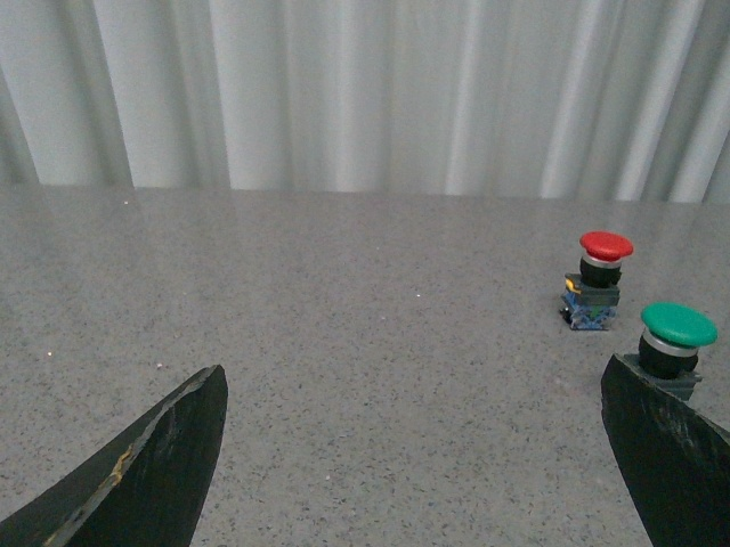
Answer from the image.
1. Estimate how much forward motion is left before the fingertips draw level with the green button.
Approx. 5.2 inches.
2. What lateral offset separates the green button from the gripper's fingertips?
Something like 6.8 inches right.
